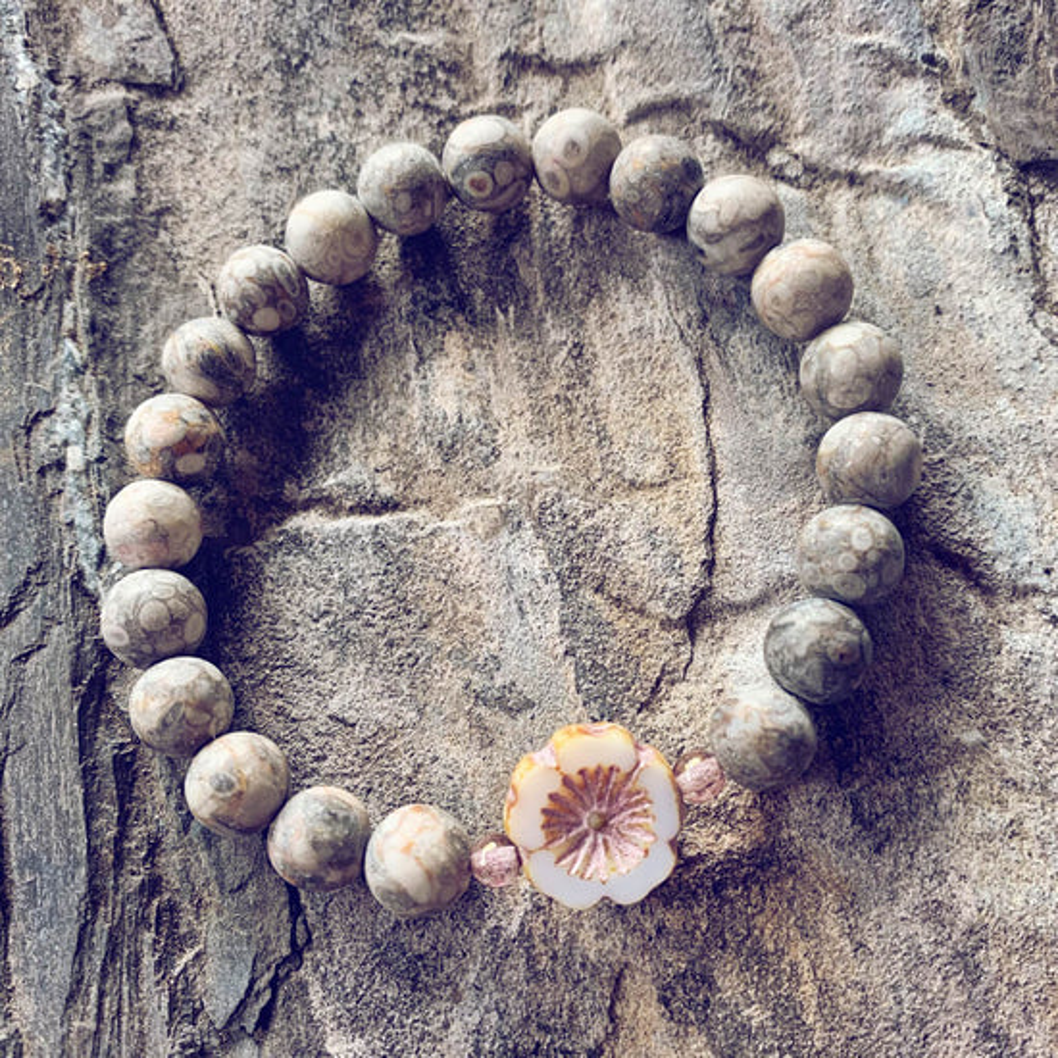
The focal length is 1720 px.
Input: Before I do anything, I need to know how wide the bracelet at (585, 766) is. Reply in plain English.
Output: That'd be about 2.5 in.
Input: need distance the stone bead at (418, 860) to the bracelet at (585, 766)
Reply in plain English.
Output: About 0.6 in.
